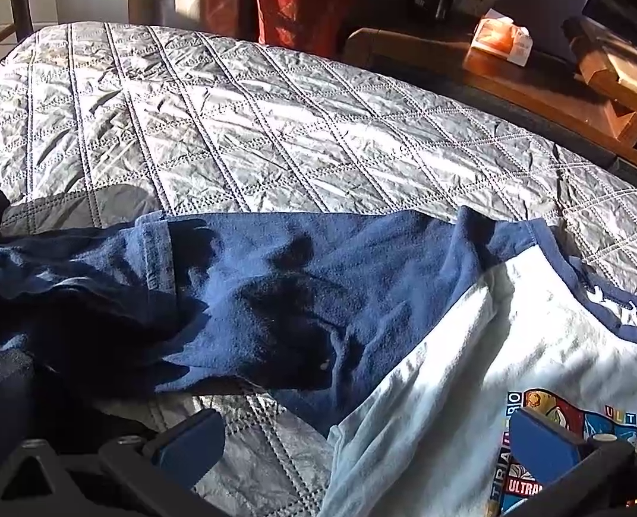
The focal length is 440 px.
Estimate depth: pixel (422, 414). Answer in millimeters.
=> 219 mm
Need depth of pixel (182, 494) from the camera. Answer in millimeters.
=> 72 mm
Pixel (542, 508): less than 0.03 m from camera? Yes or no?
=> No
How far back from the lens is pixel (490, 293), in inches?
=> 11.1 in
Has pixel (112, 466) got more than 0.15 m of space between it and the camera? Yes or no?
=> No
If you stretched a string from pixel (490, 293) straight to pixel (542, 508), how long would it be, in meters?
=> 0.235 m
